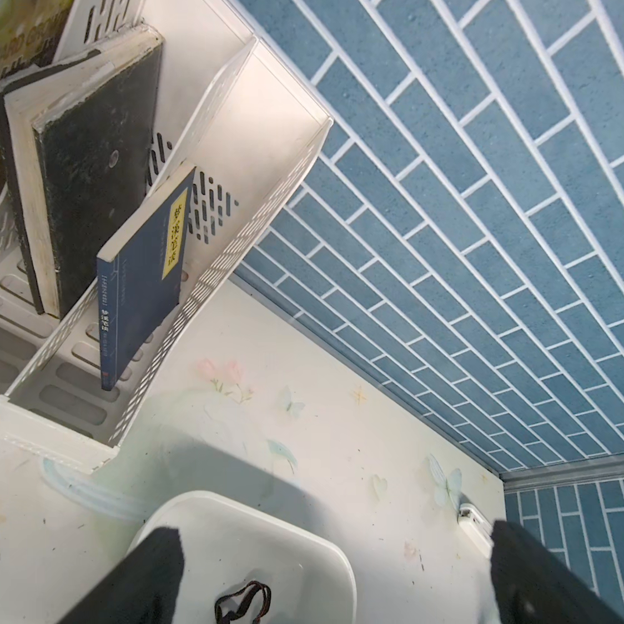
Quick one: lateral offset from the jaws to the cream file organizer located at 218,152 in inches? 4.6 inches to the left.
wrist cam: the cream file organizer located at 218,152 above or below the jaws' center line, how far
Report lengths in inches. Moving 2.3 inches up aligns it.
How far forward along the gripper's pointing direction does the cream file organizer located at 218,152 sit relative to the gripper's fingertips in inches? 13.4 inches forward.
